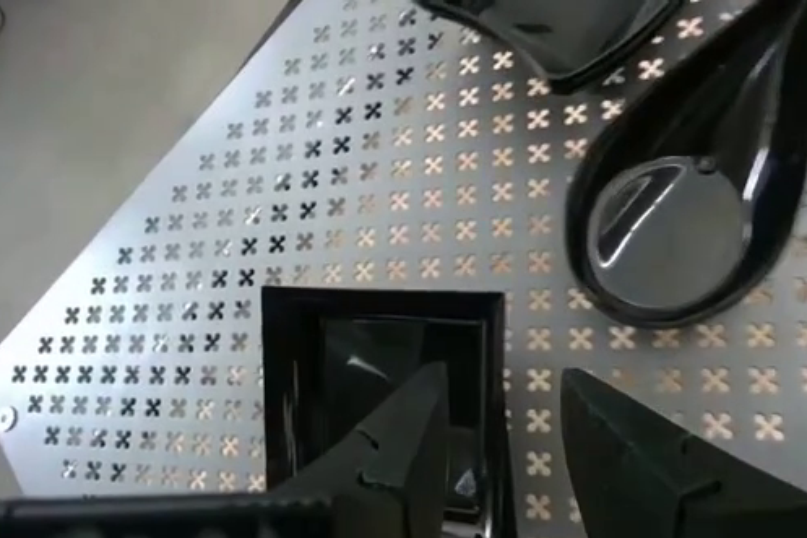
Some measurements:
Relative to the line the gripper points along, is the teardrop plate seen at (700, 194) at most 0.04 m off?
nope
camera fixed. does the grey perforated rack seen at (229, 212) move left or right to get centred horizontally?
right
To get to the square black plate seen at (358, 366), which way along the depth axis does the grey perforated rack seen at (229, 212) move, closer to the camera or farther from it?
closer
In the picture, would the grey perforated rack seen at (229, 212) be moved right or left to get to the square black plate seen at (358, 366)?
right
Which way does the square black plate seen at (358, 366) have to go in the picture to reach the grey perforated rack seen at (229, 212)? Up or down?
up
